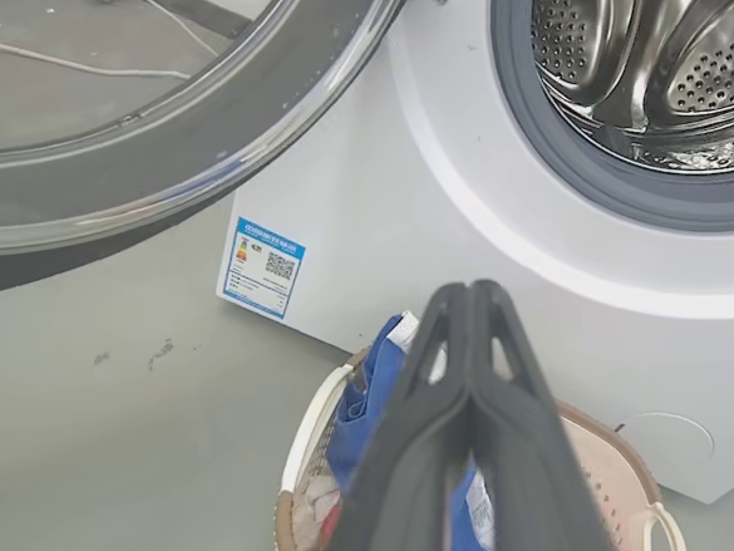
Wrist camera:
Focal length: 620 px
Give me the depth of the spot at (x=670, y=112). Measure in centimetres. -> 78.7 cm
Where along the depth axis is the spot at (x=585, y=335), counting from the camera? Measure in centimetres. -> 56.1 cm
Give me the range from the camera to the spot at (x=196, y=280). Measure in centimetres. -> 74.1 cm
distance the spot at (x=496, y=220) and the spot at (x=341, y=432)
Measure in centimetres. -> 21.7 cm
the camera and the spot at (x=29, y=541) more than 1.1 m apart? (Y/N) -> N
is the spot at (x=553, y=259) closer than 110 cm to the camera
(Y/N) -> Y
